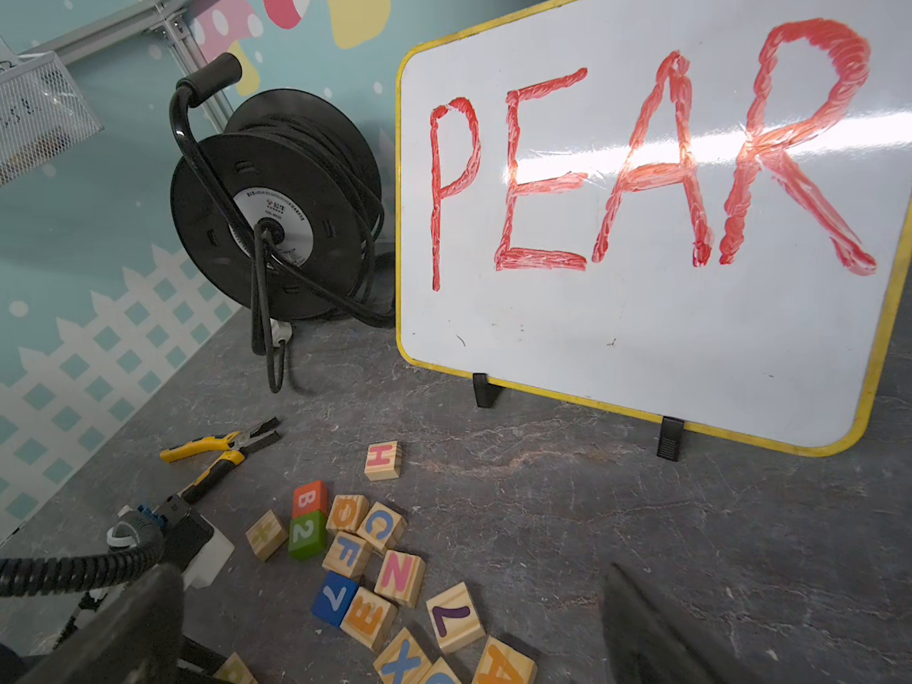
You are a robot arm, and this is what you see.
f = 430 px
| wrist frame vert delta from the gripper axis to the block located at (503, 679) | down: 18.7 cm |
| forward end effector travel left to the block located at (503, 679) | 8.5 cm |
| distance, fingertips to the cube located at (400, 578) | 24.9 cm |
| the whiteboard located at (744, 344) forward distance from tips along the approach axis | 19.2 cm |
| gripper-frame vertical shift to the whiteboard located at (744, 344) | down: 3.3 cm |
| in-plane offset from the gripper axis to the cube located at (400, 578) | right: 0.4 cm, down: 19.5 cm |
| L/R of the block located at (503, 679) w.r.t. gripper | right |
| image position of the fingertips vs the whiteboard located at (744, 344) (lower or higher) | lower |
